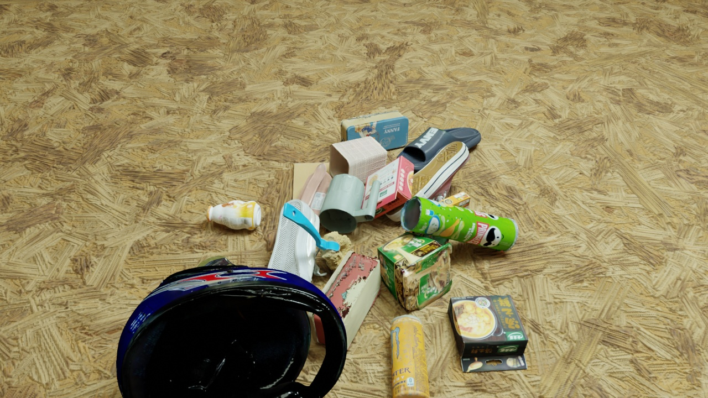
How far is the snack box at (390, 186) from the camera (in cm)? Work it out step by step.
Opposite edges: (362, 204), (413, 172)
Real span ≈ 13.1 cm
Span in pixels = √((413 − 362)² + (204 − 172)²) = 60 px
Focal length ≈ 510 px
Distance from the camera = focal length × real span ÷ span in pixels = 510 × 13.1 ÷ 60 = 111.3 cm
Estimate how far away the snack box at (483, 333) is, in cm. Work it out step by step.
Opposite edges: (453, 335), (527, 335)
Real span ≈ 12.8 cm
Span in pixels = 527 − 453 = 74 px
Distance from the camera = focal length × real span ÷ span in pixels = 510 × 12.8 ÷ 74 = 88.2 cm
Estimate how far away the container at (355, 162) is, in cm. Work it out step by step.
Opposite edges: (329, 158), (387, 158)
Real span ≈ 13.5 cm
Span in pixels = 387 − 329 = 58 px
Distance from the camera = focal length × real span ÷ span in pixels = 510 × 13.5 ÷ 58 = 118.7 cm
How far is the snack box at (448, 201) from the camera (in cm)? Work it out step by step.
Opposite edges: (401, 225), (470, 200)
Real span ≈ 15.4 cm
Span in pixels = √((470 − 401)² + (225 − 200)²) = 73 px
Distance from the camera = focal length × real span ÷ span in pixels = 510 × 15.4 ÷ 73 = 107.6 cm
